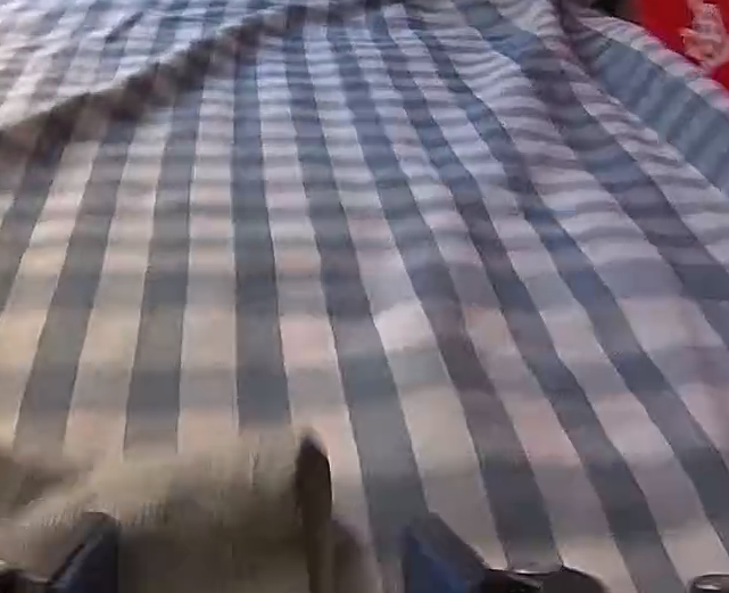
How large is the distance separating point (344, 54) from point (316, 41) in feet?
0.096

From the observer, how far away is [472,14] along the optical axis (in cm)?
61.1

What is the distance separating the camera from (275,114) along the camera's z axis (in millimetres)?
412

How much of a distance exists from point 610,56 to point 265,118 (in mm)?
232

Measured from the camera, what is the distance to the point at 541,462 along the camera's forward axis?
21.8 centimetres

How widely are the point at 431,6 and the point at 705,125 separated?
28.5 cm

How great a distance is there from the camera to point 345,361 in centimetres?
24.9

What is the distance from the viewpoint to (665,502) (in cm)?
21.0

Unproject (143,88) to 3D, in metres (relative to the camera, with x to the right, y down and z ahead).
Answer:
(-0.109, -0.106, 0.411)

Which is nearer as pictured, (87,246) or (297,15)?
(87,246)

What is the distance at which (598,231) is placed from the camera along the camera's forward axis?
13.15 inches

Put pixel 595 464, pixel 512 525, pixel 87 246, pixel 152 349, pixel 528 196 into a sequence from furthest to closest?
pixel 528 196 → pixel 87 246 → pixel 152 349 → pixel 595 464 → pixel 512 525

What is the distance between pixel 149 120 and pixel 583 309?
22.6 centimetres

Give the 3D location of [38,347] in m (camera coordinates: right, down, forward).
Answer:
(-0.096, 0.015, 0.239)

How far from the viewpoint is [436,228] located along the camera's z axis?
32.4cm

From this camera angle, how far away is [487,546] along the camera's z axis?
0.192m

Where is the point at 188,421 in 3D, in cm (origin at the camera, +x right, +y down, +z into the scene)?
(-4.6, 3.3, 21.9)

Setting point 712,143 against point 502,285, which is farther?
point 712,143

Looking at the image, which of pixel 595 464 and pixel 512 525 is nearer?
pixel 512 525

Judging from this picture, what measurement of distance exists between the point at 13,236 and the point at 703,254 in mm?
268

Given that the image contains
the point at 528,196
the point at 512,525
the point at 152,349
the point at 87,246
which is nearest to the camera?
the point at 512,525

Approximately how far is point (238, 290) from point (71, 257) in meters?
0.062

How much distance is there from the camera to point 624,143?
41.3 centimetres
